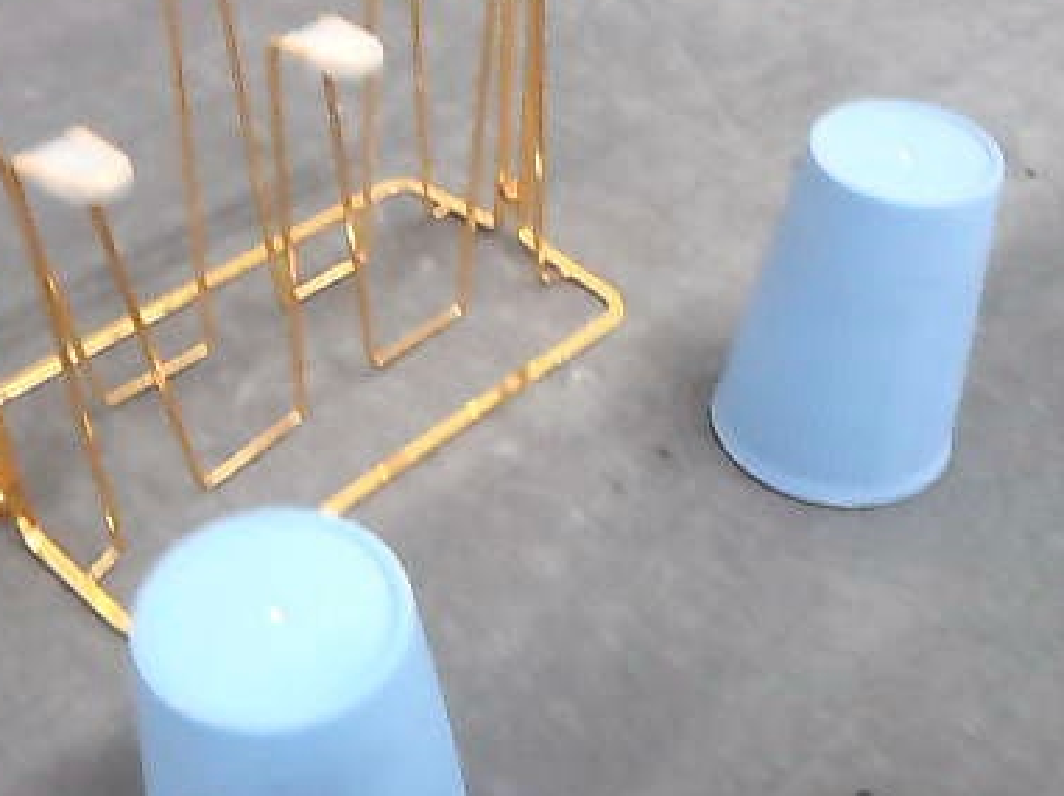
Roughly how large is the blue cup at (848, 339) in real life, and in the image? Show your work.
True size ~ 12.7 cm
Opposite edges: (818, 499), (894, 102)
Size in the image = sqrt((894 - 818)**2 + (499 - 102)**2) = 404 px
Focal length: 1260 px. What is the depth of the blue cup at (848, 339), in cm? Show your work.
Distance from the camera = focal length * true size / size in the image = 1260 * 12.7 / 404 = 39.6 cm
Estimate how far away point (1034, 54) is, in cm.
64.2
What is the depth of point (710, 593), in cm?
40.4
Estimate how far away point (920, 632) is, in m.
0.396
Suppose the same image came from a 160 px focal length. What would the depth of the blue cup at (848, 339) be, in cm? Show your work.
Distance from the camera = focal length * true size / size in the image = 160 * 12.7 / 404 = 5.0 cm
